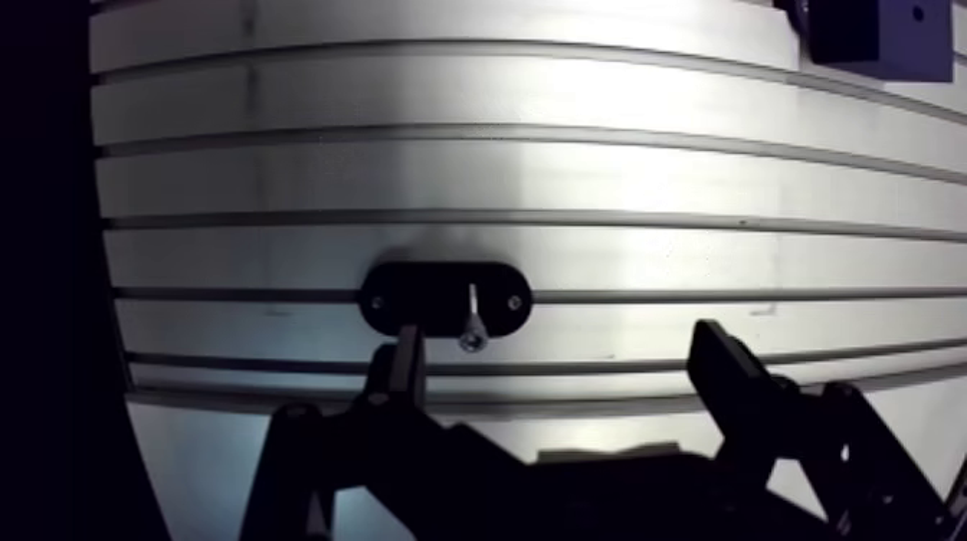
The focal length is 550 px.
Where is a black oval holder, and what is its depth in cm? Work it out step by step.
Location: (409, 295)
Edges: (356, 299), (534, 299)
Span in pixels = 534 − 356 = 178 px
Real span ≈ 10.7 cm
Distance from the camera = focal length × real span ÷ span in pixels = 550 × 10.7 ÷ 178 = 33.1 cm
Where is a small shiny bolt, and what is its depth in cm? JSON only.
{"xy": [472, 317], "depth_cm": 30.0}
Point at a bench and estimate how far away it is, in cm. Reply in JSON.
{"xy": [576, 173], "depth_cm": 31.9}
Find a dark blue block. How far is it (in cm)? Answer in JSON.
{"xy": [871, 32], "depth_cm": 22.9}
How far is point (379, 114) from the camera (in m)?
0.307
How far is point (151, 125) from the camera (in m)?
0.304
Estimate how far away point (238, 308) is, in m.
0.341
